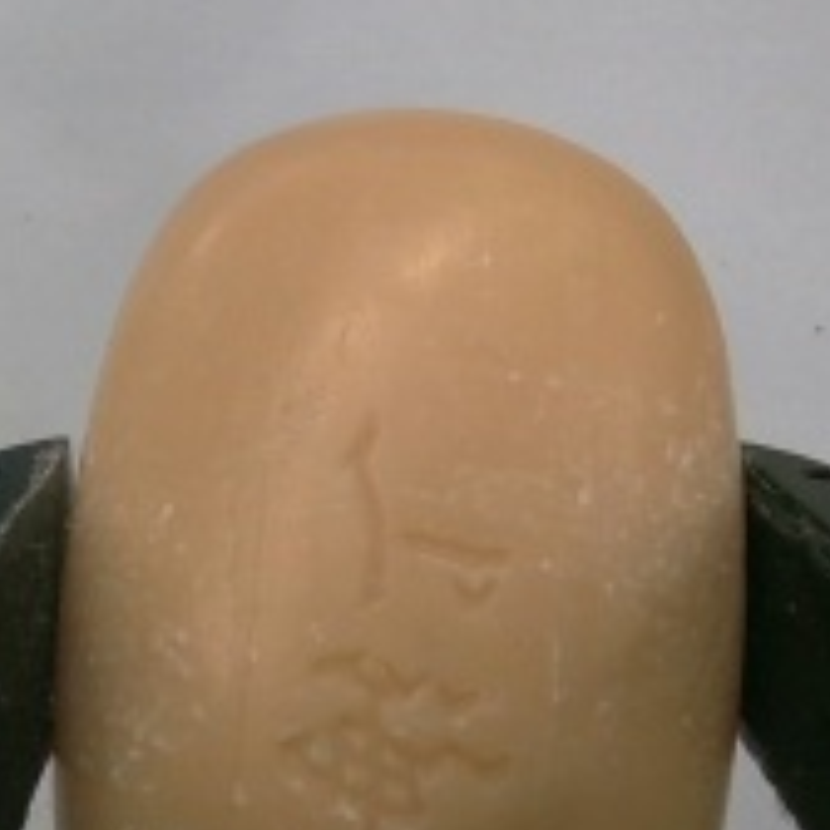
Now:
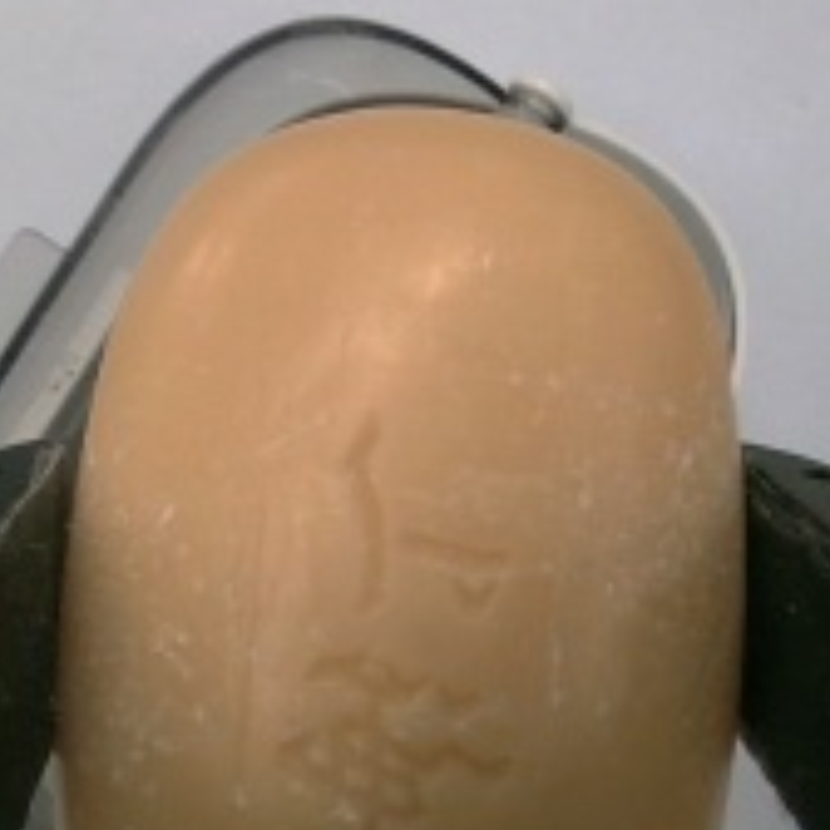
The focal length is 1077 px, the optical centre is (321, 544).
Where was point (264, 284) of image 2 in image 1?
moved
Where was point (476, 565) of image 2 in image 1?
moved
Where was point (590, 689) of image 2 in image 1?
moved
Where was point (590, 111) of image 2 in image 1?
out of view
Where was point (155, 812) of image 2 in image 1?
moved
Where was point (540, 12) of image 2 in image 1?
out of view
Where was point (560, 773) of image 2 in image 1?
moved
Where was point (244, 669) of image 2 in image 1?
moved
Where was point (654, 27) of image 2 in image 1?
out of view
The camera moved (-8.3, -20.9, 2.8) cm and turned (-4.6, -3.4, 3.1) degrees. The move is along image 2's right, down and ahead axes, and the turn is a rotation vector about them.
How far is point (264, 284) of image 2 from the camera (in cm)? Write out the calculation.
Same point in image 1: it moved, so can't triangulate
Depth ≈ 8.8 cm
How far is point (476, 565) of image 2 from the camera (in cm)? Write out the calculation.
Same point in image 1: it moved, so can't triangulate
Depth ≈ 8.1 cm
